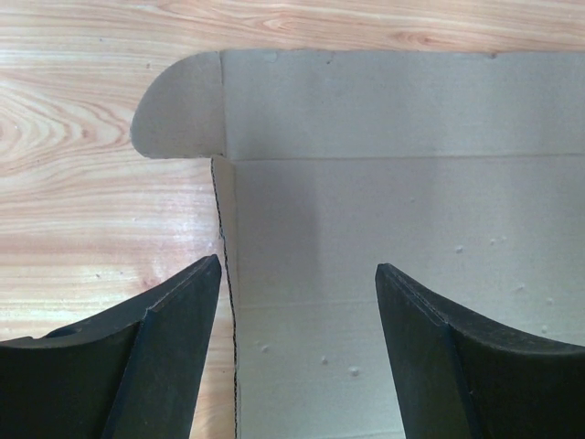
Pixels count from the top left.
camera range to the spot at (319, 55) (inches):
7.9
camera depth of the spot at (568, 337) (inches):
9.9
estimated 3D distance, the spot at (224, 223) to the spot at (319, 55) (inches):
4.4
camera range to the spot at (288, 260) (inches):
8.7
